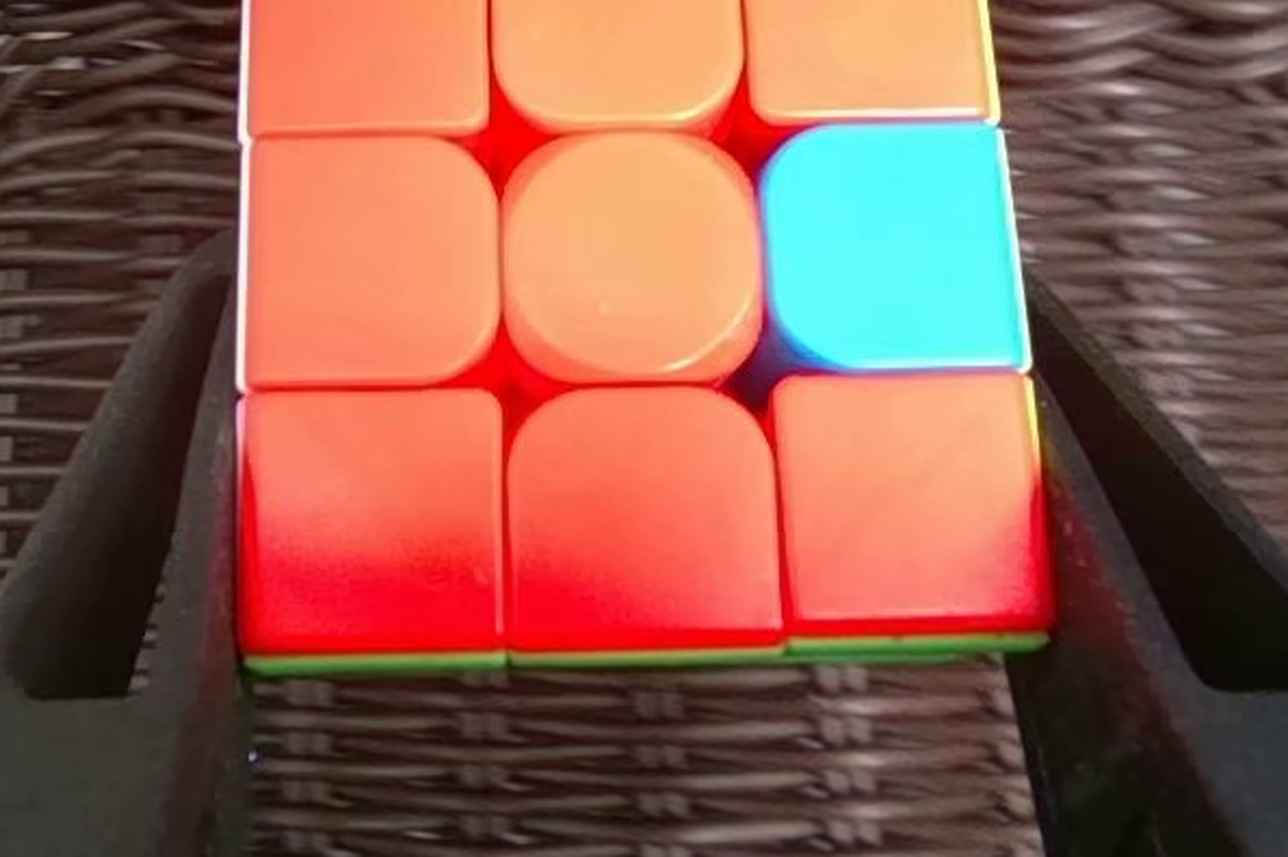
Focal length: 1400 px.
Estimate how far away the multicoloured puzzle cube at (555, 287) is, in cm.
10.6
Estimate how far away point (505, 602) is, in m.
0.10
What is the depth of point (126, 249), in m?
0.18
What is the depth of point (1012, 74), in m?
0.18
